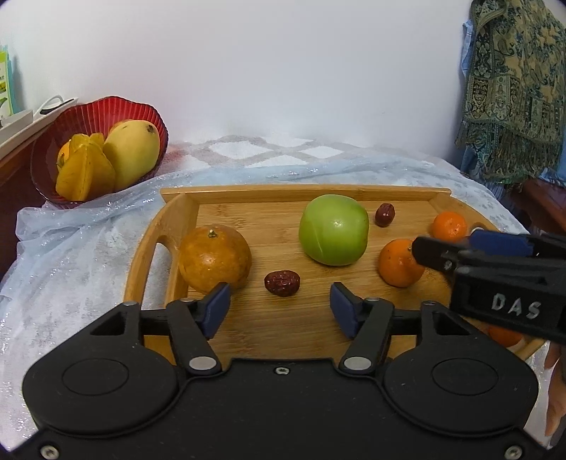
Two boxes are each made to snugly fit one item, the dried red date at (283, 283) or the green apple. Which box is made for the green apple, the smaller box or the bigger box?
the bigger box
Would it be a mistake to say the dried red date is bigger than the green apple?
yes
